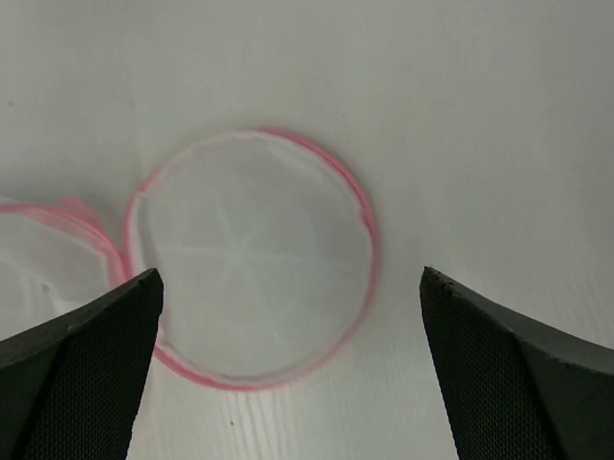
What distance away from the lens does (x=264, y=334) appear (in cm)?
27.0

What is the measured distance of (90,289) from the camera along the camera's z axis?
0.29 meters

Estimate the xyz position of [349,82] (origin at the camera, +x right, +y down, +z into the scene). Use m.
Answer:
(0.027, -0.092, 0.276)

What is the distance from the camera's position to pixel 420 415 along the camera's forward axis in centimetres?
24.9

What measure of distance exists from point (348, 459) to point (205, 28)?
28.7 cm

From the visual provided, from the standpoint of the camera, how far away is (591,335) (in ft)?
0.78

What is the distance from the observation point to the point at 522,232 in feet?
0.81

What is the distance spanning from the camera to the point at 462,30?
0.870 ft

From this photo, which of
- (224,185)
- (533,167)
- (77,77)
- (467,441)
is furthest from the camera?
(77,77)

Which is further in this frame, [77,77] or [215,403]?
[77,77]

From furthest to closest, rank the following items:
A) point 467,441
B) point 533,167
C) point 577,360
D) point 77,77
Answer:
point 77,77, point 533,167, point 467,441, point 577,360

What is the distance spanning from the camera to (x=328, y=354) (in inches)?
10.29

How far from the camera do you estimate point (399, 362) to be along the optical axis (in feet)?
0.83

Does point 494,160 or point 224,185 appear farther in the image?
point 224,185

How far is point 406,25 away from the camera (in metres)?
0.27

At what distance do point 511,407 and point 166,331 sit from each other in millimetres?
234

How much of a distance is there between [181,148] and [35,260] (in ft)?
0.43

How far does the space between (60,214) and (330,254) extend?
7.58 inches

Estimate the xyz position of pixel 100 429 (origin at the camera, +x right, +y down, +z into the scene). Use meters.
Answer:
(-0.047, 0.046, 0.101)

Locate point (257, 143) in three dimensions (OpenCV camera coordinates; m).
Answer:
(-0.032, -0.055, 0.283)

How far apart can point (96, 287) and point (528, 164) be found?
28.0 cm

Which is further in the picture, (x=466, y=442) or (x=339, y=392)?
(x=339, y=392)

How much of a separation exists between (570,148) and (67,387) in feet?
0.86
